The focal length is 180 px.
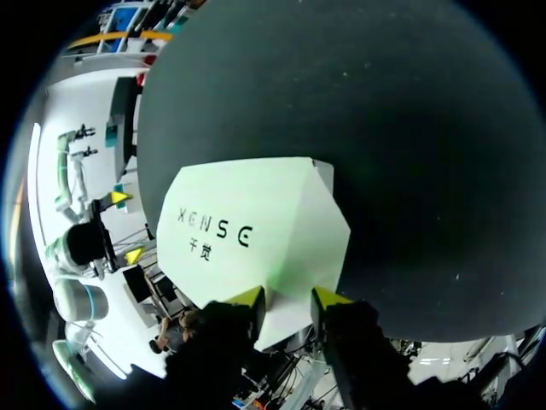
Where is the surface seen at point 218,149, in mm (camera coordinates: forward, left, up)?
(217, 89, 93)

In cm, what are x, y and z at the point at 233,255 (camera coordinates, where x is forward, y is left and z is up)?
(13.7, 4.1, -3.0)

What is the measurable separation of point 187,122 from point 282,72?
0.659 ft

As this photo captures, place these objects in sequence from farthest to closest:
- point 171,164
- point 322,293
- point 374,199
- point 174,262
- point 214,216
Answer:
point 171,164, point 174,262, point 214,216, point 374,199, point 322,293

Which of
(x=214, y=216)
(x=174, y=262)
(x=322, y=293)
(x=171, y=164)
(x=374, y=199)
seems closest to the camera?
(x=322, y=293)

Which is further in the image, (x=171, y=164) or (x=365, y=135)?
(x=171, y=164)

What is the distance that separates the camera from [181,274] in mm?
176

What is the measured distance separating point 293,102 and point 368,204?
0.12m

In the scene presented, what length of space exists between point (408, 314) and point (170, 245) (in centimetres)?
29.6

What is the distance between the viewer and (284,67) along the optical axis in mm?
138

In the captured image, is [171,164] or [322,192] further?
[171,164]

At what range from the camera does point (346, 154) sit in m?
0.14

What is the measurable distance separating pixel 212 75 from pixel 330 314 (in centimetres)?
32.2

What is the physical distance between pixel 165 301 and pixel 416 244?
3762 mm

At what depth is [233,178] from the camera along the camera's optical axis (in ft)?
0.51

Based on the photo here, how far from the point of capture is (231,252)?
138 millimetres

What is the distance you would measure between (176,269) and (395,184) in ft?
0.81

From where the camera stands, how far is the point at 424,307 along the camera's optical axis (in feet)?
0.41

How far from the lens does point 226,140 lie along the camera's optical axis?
0.21 m

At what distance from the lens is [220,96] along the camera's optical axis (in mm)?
192

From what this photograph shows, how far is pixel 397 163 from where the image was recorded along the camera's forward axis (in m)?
0.12

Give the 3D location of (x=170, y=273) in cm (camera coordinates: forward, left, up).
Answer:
(19.2, 15.1, -7.2)

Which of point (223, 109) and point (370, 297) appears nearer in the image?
point (370, 297)
